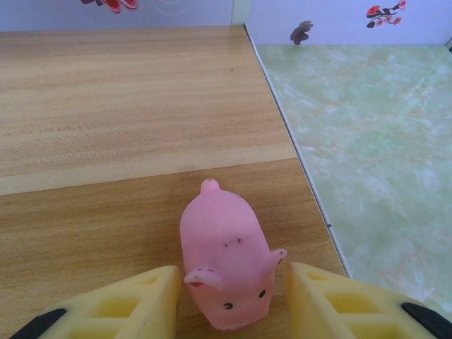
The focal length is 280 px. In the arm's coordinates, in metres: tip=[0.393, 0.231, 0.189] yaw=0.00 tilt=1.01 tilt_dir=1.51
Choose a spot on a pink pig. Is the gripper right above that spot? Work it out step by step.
Pink pig: pixel (229, 263)
Where the gripper would land: (233, 277)
Offset right in the picture ≈ -0.002 m
Offset up in the picture ≈ 0.002 m
Picture right, in the arm's axes = (cos(yaw), sin(yaw)) = (cos(0.00), sin(0.00)) = (1.000, 0.000)
Picture up, in the arm's axes = (-sin(yaw), cos(yaw)) = (0.000, 1.000)
Move = offset right × picture right + offset up × picture up = -0.002 × (1.000, 0.000) + 0.002 × (0.000, 1.000) = (-0.002, 0.002) m
Target = tip + move = (0.393, 0.231) + (-0.002, 0.002) = (0.391, 0.233) m
Length of the move = √((-0.002)² + 0.002²) = 0.003 m
Lined up (within 0.02 m)? 0.003 < 0.02, so yes
